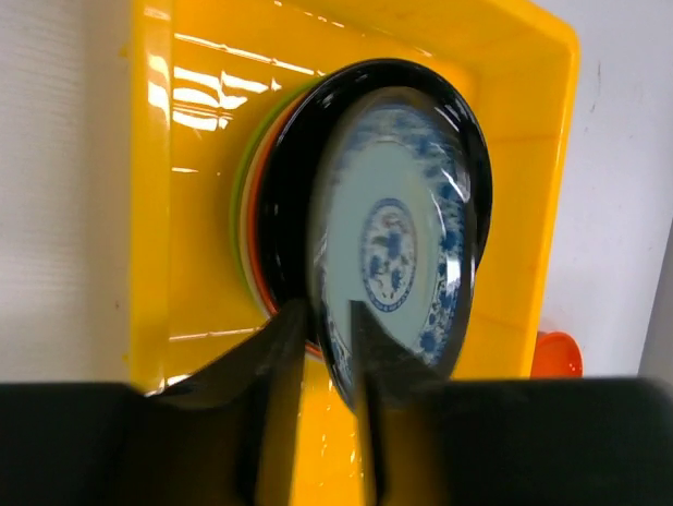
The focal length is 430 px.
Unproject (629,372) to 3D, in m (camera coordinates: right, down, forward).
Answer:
(0.388, 0.158, 0.549)

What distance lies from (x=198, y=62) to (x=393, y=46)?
0.11 metres

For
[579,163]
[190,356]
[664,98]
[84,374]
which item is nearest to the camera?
[84,374]

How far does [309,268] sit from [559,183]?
0.19 metres

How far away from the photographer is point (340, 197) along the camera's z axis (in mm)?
164

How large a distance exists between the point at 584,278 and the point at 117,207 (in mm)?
429

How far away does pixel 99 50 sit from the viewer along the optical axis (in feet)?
0.56

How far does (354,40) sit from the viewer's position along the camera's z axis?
0.23 m

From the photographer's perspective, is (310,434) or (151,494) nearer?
(151,494)

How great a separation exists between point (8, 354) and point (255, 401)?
0.485 feet

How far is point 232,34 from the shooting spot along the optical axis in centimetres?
19.4

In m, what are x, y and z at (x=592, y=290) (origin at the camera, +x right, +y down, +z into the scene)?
(0.274, 0.040, 0.446)

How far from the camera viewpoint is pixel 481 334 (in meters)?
0.29

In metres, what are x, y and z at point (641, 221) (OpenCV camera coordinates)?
(0.358, -0.036, 0.490)

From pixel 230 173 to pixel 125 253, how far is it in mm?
59

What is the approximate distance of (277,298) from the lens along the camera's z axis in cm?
16.8

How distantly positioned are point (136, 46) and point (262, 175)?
0.190 feet

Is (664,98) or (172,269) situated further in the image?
(664,98)

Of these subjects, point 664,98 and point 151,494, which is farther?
point 664,98

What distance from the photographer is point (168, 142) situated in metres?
0.14

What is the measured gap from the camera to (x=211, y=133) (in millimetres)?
197

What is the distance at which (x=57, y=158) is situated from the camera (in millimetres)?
169

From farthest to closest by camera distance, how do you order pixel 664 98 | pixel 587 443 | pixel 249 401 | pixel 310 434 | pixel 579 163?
pixel 664 98 > pixel 579 163 > pixel 310 434 > pixel 249 401 > pixel 587 443
